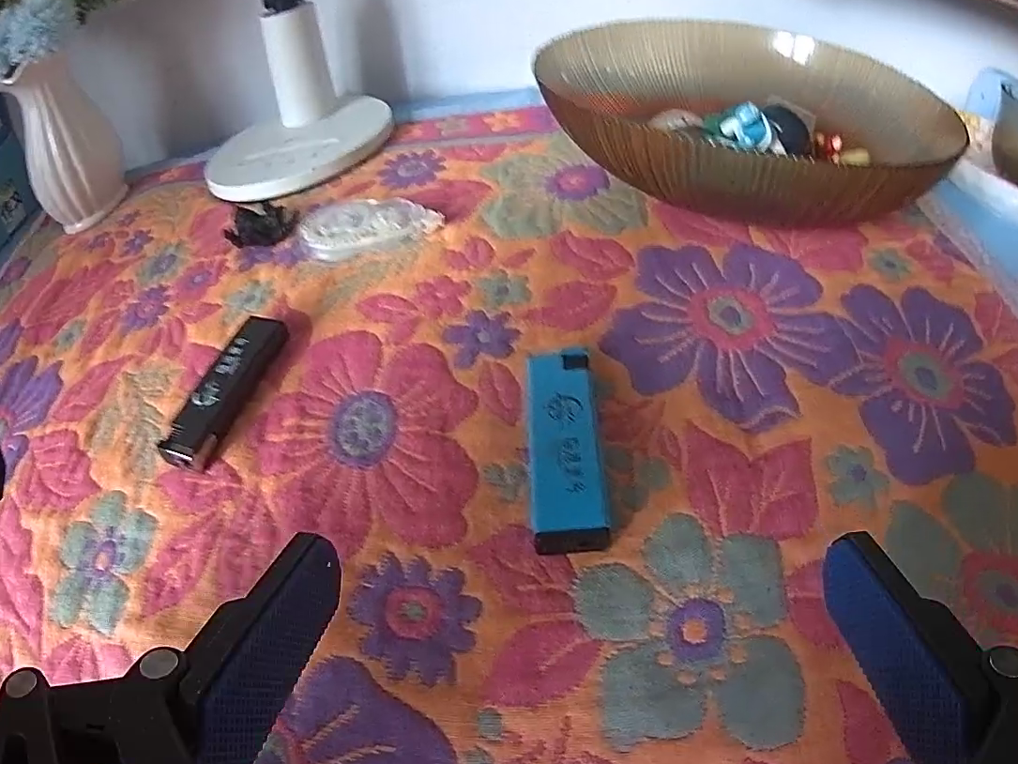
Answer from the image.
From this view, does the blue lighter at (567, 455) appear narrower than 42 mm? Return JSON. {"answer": true}
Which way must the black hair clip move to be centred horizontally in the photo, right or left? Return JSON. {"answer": "right"}
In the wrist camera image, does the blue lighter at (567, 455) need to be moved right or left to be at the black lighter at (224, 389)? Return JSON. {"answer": "left"}
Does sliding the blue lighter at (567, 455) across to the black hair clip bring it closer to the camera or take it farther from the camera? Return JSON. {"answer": "farther"}
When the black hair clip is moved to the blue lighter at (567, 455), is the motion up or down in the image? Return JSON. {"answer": "down"}
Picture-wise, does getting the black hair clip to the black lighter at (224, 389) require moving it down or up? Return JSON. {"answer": "down"}
